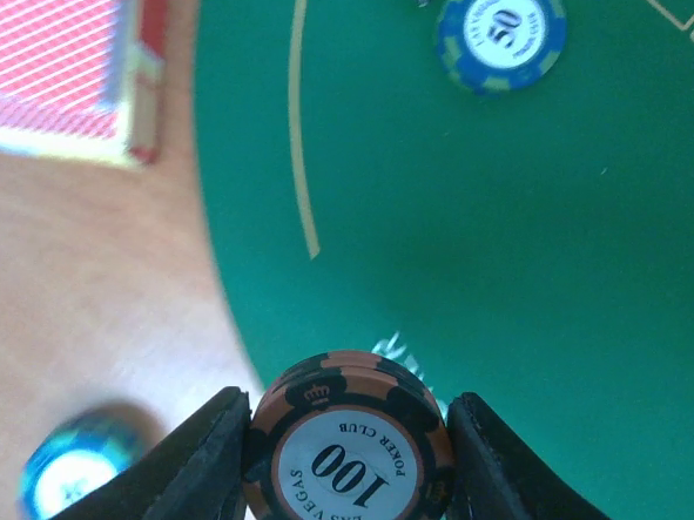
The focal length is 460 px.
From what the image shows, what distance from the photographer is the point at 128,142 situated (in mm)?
142

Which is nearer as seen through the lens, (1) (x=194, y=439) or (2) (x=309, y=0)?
(1) (x=194, y=439)

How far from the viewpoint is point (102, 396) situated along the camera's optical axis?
16.8 centimetres

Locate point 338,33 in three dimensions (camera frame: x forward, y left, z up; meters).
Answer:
(0.159, 0.003, 0.079)

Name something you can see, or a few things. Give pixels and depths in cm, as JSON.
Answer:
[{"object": "green mat", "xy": [534, 231], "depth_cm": 16.3}]

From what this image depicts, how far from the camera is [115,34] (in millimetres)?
130

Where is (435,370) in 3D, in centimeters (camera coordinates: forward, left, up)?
(16.6, -3.2, -4.0)

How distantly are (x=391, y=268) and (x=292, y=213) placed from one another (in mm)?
40

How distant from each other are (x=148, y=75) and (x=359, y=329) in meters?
0.112

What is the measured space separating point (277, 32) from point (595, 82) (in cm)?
11.3

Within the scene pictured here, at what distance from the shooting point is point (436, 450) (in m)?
0.066

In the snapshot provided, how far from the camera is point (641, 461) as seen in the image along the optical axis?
0.168 metres

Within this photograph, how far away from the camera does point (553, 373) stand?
0.166m

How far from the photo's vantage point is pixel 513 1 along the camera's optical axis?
0.148 meters

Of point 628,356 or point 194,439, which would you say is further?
point 628,356

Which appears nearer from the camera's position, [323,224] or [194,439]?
[194,439]

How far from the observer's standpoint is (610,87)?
0.159 m

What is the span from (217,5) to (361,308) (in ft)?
0.385
